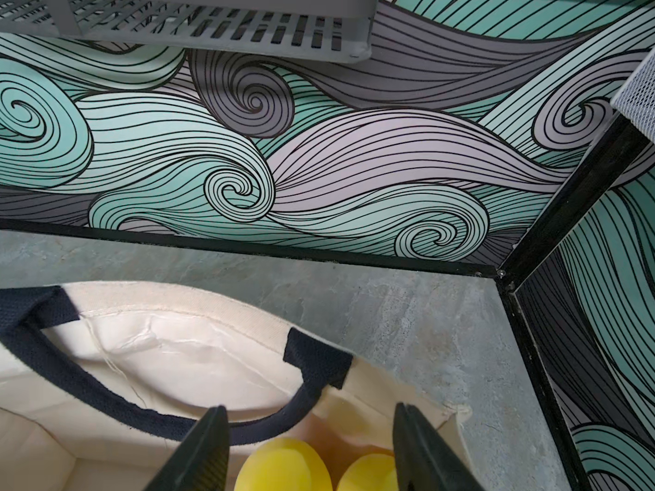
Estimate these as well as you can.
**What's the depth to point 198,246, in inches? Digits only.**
21

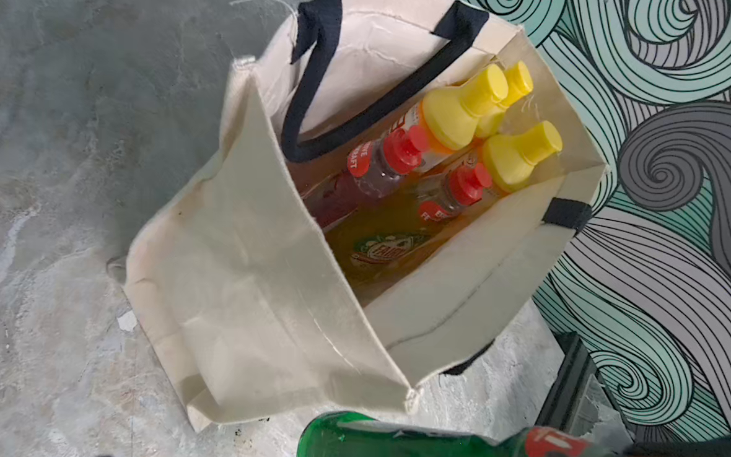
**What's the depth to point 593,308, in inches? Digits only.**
30

